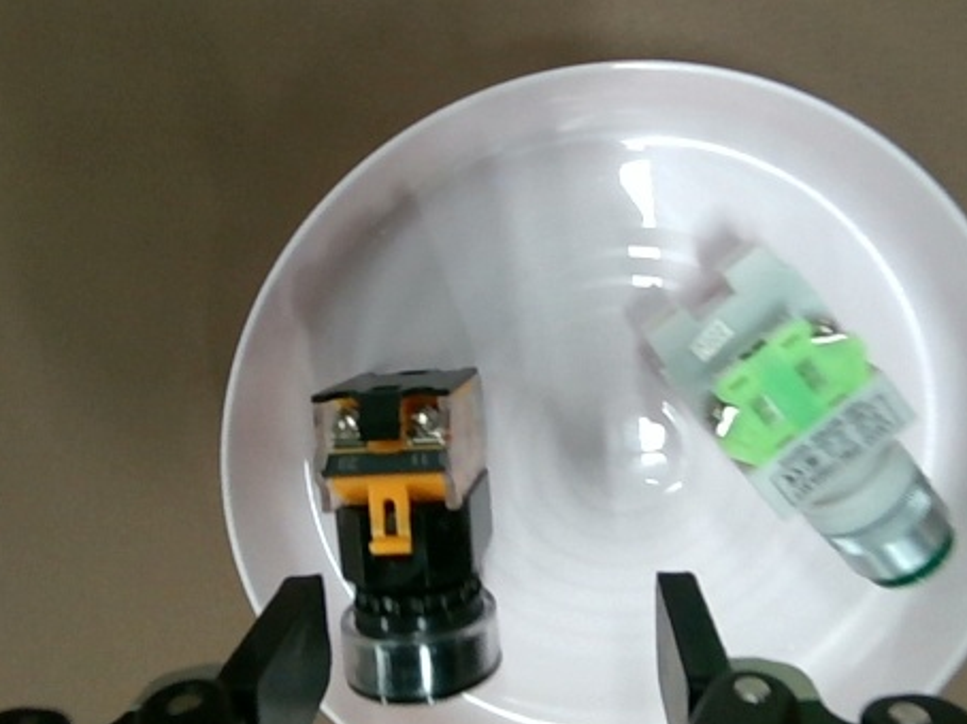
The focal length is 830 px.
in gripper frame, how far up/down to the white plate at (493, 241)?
Up 2.8 inches.
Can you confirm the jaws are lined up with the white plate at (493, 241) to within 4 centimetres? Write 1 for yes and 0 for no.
0
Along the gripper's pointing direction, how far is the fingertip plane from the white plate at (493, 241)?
1.3 inches.
